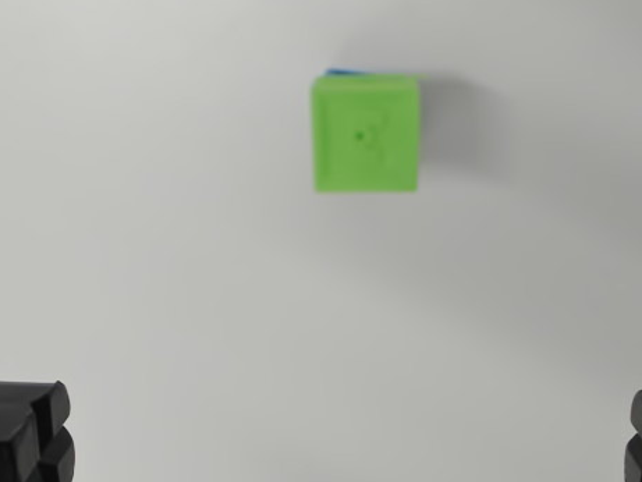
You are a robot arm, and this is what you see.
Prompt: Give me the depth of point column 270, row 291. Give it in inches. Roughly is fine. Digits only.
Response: 20

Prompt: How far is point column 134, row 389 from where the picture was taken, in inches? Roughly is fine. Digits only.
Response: 21

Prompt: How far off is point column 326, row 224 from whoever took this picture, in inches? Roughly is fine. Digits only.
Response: 19

